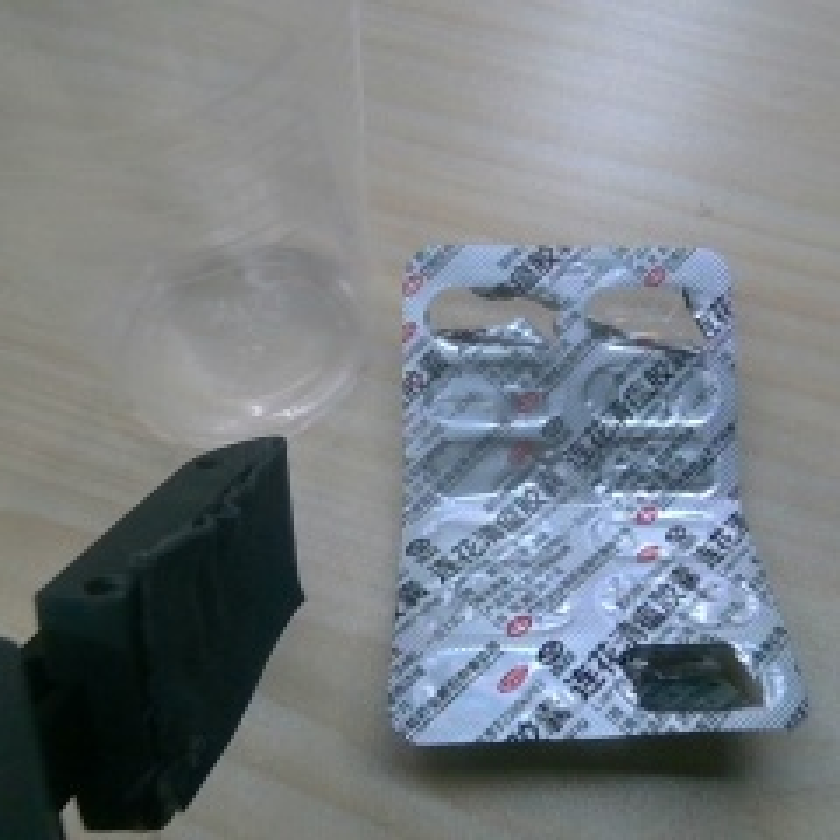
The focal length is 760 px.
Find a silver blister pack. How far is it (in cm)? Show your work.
Position in the image: (575, 502)
Opposite edges: (404, 497), (740, 497)
Apparent size = 740 - 404 = 336 px
True size: about 5.5 cm
Distance from the camera = focal length * true size / apparent size = 760 * 5.5 / 336 = 12.4 cm
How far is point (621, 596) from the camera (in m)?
0.11
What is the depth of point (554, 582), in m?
0.11
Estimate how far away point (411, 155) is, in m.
0.18
